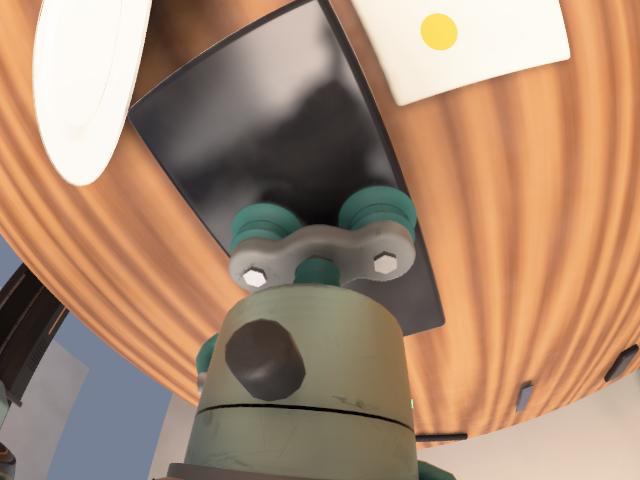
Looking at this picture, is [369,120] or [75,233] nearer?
[369,120]

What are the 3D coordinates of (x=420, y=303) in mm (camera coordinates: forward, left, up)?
(156, -54, -34)

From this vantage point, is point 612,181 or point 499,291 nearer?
point 612,181

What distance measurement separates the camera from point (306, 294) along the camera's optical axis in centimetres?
6.6

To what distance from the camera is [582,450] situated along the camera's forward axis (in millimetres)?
496

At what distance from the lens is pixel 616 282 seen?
25.3 cm

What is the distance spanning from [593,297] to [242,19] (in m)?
0.449

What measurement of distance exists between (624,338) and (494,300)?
39.7cm

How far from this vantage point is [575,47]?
4.93 inches

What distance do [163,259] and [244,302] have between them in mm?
227

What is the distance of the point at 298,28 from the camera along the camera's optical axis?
0.268 feet

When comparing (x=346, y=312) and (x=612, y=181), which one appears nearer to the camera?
(x=346, y=312)

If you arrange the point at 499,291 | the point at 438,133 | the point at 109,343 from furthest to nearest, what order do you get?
the point at 109,343 → the point at 499,291 → the point at 438,133

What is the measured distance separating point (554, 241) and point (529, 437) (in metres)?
0.814

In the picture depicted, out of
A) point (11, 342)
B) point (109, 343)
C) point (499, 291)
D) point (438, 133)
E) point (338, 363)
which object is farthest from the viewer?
point (11, 342)

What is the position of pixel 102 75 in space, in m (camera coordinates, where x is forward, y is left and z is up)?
(0.112, 0.110, 0.083)

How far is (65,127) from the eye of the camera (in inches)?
5.53

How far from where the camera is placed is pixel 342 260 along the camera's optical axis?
0.107m

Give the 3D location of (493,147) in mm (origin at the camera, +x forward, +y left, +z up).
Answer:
(179, -118, 63)

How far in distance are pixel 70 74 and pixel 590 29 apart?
13.36 inches

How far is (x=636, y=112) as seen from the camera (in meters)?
0.138

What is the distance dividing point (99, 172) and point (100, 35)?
74 millimetres

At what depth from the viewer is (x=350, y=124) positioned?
3.99 inches
